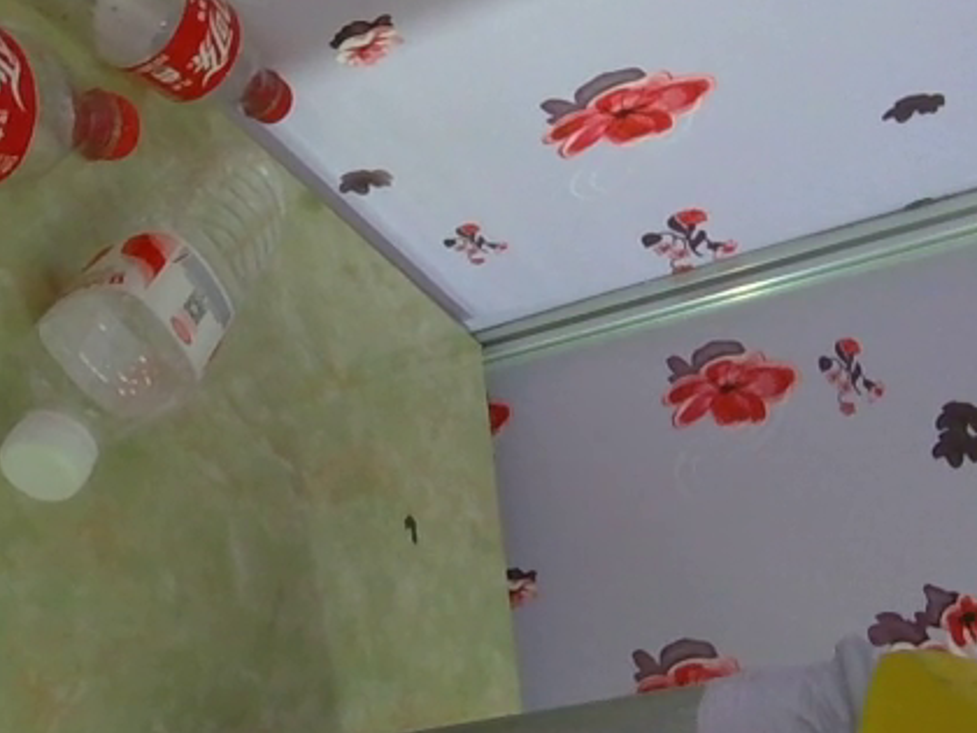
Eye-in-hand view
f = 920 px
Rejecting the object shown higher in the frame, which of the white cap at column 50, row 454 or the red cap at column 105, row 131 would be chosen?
the white cap
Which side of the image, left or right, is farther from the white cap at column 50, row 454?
right
